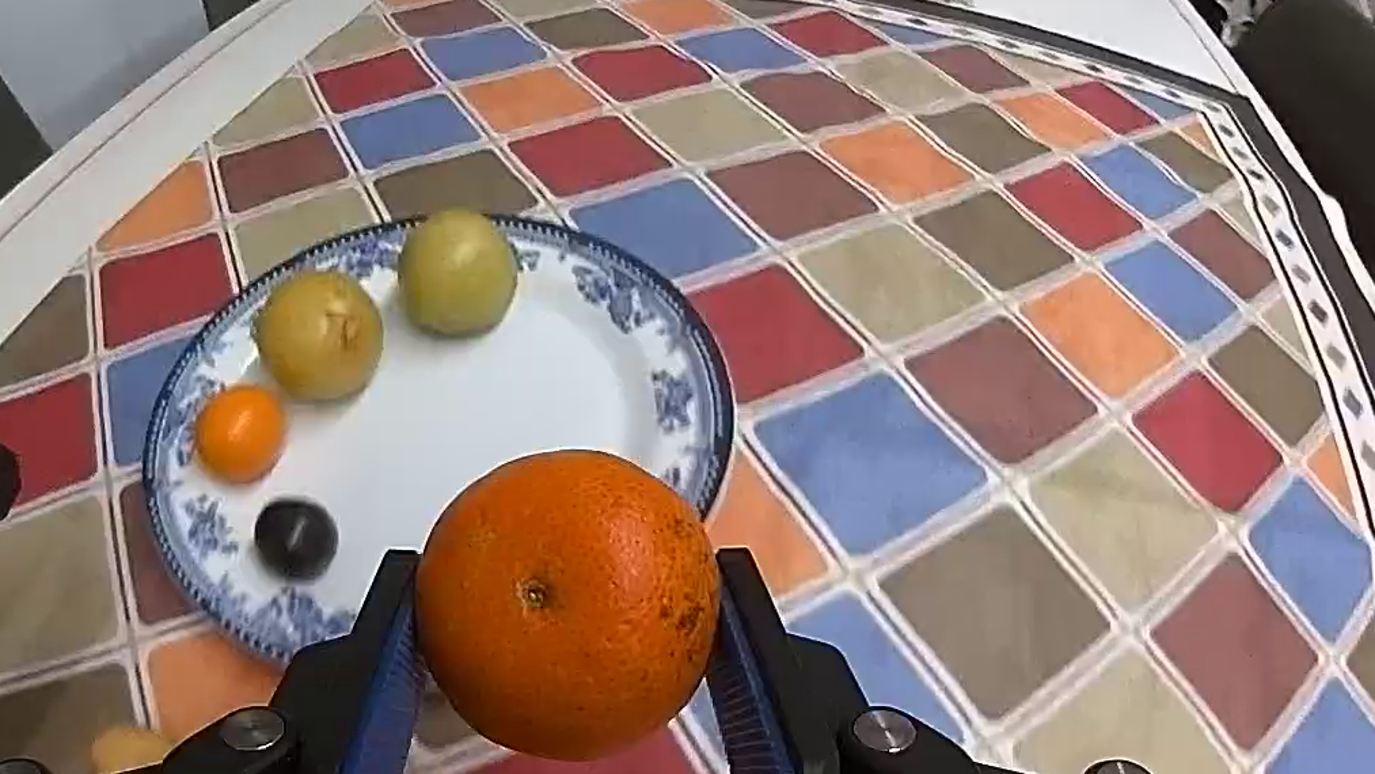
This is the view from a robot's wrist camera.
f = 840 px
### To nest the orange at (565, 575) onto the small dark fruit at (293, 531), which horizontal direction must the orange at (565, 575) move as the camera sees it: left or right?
Left

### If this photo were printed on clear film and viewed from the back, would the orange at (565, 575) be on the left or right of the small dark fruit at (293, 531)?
Left

